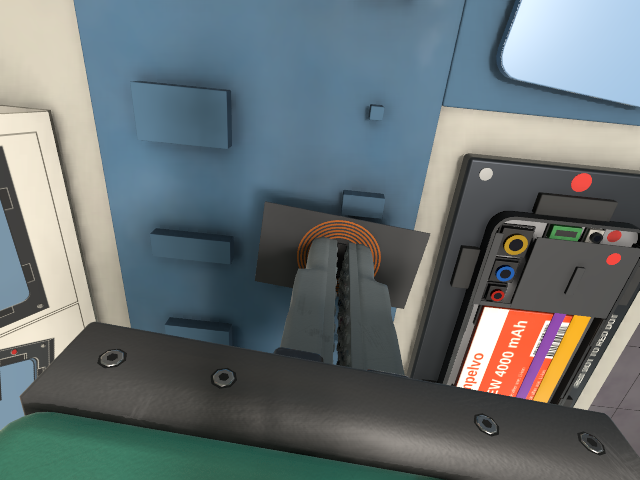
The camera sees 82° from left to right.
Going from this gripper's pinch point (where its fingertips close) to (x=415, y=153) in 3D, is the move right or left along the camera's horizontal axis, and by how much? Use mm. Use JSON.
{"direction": "right", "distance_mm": 39}

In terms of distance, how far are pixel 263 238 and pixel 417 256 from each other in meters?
0.068

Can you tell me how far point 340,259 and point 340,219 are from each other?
0.72 inches

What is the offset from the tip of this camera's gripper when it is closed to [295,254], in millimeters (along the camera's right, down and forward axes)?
(-19, -2, 0)

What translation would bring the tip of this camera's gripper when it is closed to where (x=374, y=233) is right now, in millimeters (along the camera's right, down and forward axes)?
(15, -12, -7)

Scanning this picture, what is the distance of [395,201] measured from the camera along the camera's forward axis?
0.192 metres

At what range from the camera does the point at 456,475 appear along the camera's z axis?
2.40 inches

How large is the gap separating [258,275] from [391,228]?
0.064 meters

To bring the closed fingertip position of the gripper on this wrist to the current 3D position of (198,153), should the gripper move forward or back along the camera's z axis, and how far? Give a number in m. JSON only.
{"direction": "forward", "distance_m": 0.022}

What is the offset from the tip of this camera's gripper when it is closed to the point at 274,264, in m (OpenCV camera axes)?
(-0.029, 0.002, 0.003)

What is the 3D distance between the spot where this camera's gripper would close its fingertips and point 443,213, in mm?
70

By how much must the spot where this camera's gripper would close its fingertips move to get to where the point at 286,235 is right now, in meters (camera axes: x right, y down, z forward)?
(-0.023, -0.011, -0.004)

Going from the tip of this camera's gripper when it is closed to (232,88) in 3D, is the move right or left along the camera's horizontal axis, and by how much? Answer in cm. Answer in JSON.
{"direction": "left", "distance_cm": 4.9}

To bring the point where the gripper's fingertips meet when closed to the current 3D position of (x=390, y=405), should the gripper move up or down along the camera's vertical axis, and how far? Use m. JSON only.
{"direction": "down", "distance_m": 0.023}

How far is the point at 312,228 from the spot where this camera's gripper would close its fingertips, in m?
0.019

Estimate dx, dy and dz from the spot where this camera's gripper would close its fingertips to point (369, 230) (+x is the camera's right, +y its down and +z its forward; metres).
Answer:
(0.013, -0.013, -0.007)

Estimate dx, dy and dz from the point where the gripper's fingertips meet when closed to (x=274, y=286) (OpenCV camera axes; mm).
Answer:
(-35, 19, 55)

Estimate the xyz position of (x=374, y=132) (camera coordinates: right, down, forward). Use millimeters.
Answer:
(26, -52, 177)

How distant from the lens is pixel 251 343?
24.0 centimetres

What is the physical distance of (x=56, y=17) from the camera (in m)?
0.166
